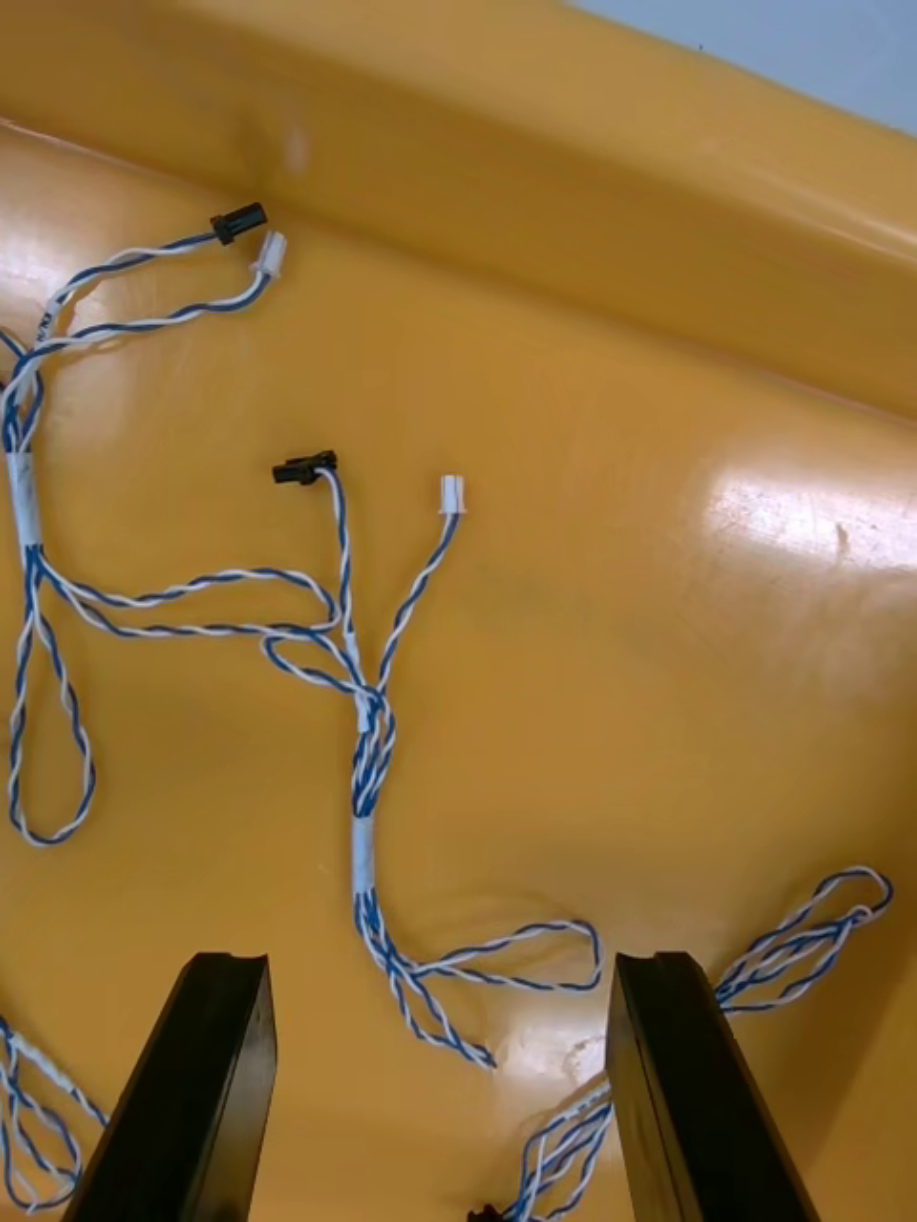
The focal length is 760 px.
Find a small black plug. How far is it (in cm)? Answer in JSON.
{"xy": [230, 226], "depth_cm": 14.8}
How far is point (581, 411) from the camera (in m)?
0.17
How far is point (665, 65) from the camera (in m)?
0.10
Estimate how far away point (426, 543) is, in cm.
17.1
